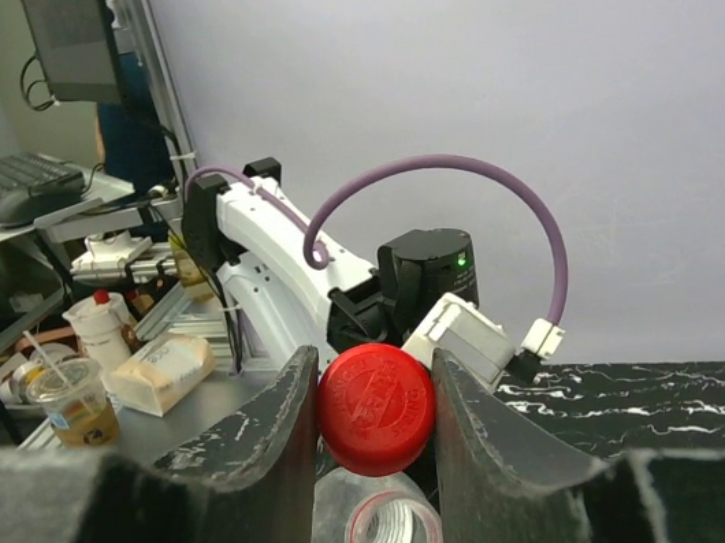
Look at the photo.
**Question:** What's the depth of the red cap at <376, 408> in this frame, in millimetres? Answer in a sentence.
**Answer:** The image puts the red cap at <376, 408> at a depth of 129 mm.

**Question:** What's the depth of point <130, 282> in this frame, in millimetres? Tell me briefly.
**Answer:** The image puts point <130, 282> at a depth of 1454 mm.

**Question:** What's the depth of point <78, 271> in this frame, in millimetres? Tell me briefly.
**Answer:** The image puts point <78, 271> at a depth of 1439 mm.

